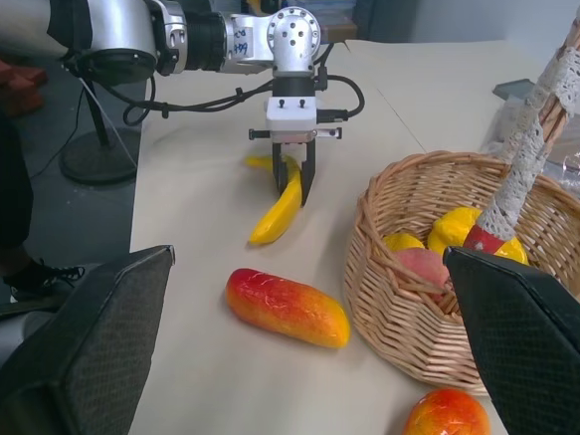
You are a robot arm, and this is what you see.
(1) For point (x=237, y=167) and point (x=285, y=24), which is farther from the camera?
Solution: point (x=237, y=167)
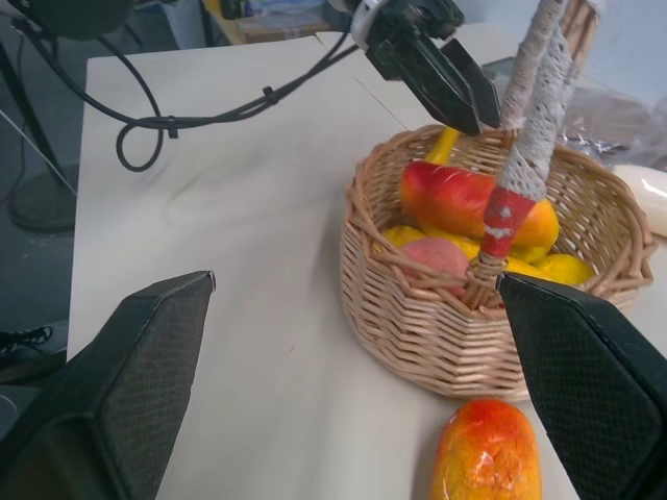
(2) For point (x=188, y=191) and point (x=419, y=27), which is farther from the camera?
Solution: point (x=188, y=191)
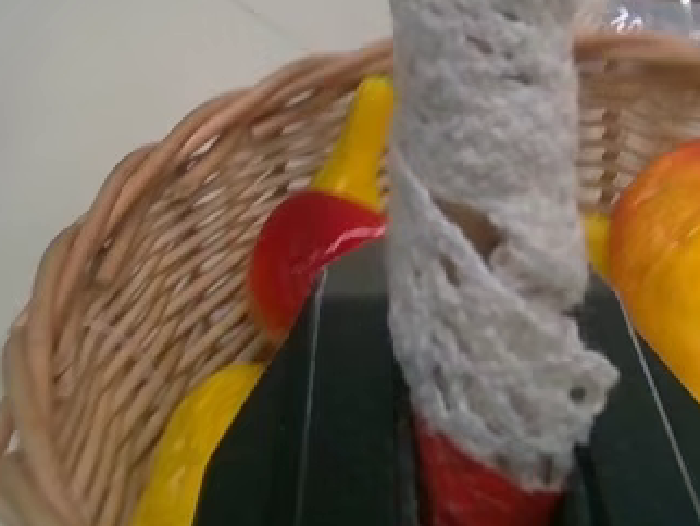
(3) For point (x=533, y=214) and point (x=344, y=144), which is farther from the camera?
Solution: point (x=344, y=144)
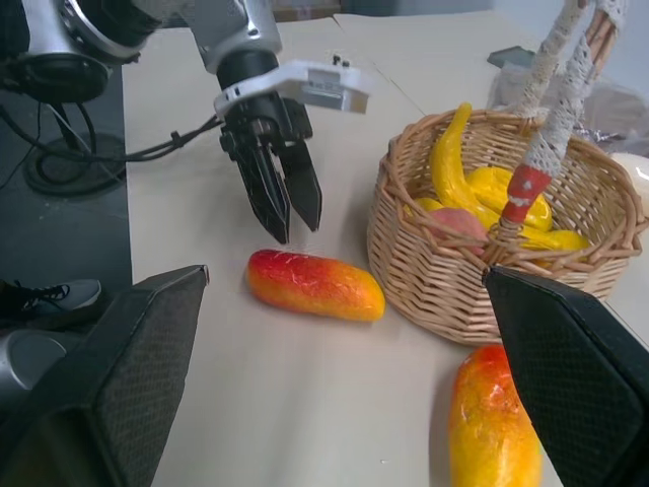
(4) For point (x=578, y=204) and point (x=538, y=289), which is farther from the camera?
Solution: point (x=578, y=204)
